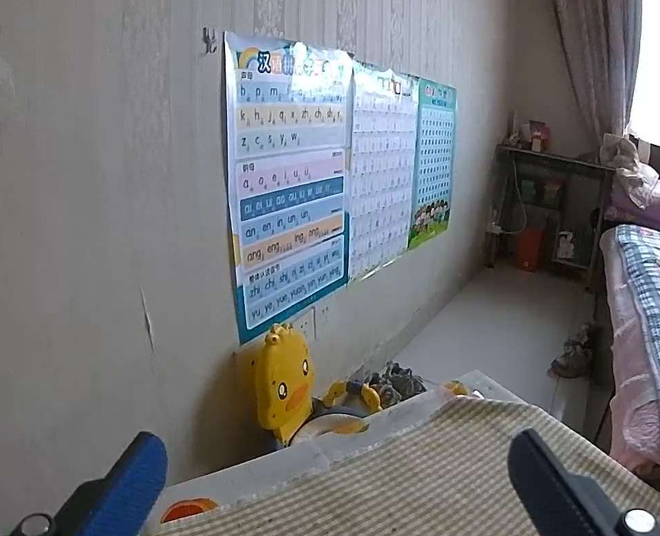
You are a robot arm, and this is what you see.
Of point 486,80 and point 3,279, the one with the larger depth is point 486,80.
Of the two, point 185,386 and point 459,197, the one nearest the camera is point 185,386.
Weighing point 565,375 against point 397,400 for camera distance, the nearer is point 397,400.
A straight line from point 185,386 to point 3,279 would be 0.40 m long.
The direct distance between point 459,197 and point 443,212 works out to 0.21 m.
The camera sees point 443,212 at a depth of 1.65 m.
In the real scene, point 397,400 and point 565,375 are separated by 0.71 m, point to point.
